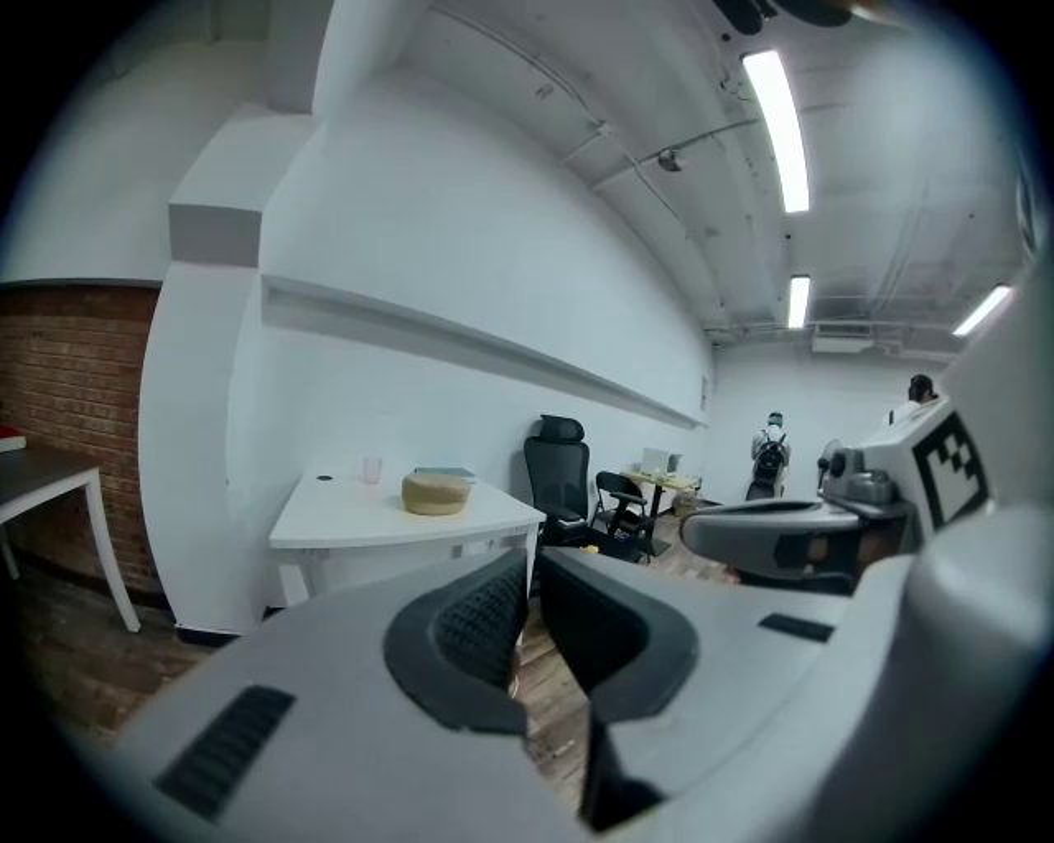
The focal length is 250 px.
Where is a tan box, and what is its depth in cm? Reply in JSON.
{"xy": [437, 493], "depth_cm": 71.0}
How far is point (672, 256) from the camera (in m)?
2.288
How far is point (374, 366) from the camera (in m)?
0.983
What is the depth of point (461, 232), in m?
1.015
